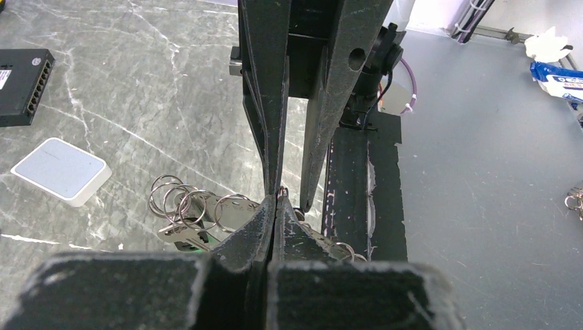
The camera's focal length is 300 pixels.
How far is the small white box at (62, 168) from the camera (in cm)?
43.0
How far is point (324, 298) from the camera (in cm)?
3.1
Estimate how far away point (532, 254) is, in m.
0.425
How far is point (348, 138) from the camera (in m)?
0.508
